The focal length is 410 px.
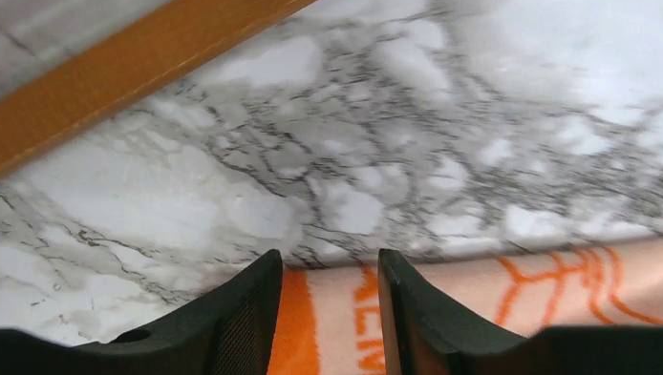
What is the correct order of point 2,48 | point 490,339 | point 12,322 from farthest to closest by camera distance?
point 12,322, point 2,48, point 490,339

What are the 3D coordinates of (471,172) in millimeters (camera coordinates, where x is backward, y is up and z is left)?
(-188, 7, -64)

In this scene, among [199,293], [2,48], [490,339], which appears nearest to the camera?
[490,339]

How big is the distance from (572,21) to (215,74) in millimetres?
147

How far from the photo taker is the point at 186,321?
0.276ft

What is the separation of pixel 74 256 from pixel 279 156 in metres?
0.102

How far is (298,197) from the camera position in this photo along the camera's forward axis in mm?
185

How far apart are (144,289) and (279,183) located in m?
0.082

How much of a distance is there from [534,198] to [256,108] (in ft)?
0.446

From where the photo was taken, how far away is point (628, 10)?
0.555ft

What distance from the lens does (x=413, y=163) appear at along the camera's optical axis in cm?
18.4

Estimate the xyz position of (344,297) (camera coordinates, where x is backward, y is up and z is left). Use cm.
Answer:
(-19.6, -5.3, -0.6)

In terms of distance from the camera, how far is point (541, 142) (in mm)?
186

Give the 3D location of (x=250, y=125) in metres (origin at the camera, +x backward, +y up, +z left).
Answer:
(-0.173, 0.025, 0.033)

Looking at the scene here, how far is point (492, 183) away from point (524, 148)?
0.070ft

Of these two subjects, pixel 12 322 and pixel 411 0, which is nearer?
pixel 411 0

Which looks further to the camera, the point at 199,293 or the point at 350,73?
the point at 350,73

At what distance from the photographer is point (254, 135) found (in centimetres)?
17.4

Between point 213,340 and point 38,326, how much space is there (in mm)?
161

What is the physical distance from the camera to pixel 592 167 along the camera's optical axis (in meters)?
0.192

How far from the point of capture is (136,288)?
0.194 meters

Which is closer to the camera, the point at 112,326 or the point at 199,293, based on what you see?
the point at 199,293

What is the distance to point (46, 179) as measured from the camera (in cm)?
17.3
